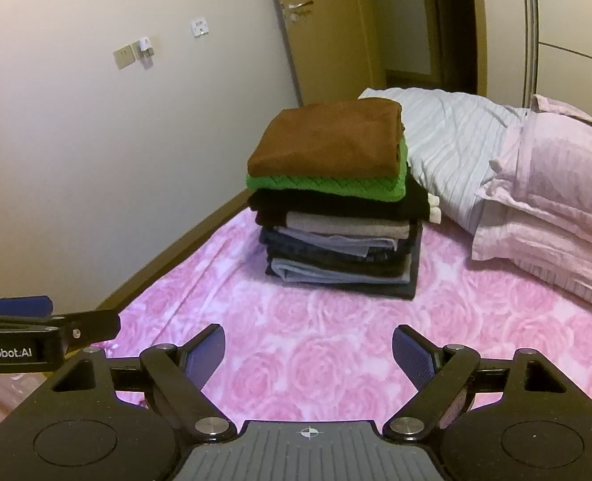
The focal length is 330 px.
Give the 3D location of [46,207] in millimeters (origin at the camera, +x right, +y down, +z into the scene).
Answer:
(-1012, -149, 1063)

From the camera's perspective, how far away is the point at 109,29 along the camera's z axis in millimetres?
928

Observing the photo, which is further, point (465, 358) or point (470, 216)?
point (470, 216)

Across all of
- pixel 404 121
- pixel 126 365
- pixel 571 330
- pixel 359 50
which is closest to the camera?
pixel 126 365

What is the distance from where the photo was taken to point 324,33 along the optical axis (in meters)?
1.456

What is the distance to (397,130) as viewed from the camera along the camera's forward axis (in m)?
0.469

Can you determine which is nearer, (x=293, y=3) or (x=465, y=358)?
(x=465, y=358)

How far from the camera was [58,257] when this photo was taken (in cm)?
117.1

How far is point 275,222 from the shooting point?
0.572 m

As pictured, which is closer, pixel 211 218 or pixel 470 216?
pixel 470 216

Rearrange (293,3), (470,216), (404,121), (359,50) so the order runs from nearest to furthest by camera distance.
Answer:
(470,216) → (404,121) → (293,3) → (359,50)

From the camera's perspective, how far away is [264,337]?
1.924 feet

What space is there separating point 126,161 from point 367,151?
3.812 ft

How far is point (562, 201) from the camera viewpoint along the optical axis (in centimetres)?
44.0

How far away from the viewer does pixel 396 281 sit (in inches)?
23.08

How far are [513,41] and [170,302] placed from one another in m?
1.791

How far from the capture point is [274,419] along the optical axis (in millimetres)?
419

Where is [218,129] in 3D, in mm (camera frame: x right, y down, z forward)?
(-371, -534, 1491)

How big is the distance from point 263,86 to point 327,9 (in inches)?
21.26

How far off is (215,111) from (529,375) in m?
1.573

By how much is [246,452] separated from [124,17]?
1430 mm

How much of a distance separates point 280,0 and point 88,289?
1621mm

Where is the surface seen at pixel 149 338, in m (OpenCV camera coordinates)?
(-0.306, 0.200, 0.618)
